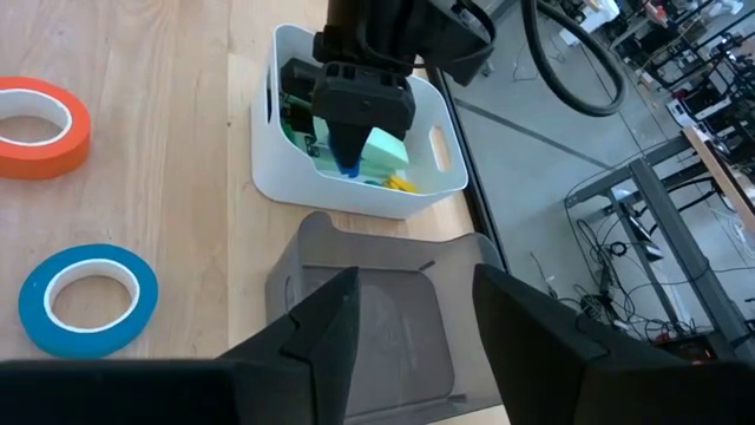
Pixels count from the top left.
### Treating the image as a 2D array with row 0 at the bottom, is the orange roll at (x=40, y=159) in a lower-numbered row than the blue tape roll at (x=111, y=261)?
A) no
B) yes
A

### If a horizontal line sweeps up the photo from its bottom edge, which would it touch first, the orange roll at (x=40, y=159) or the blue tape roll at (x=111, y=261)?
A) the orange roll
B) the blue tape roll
B

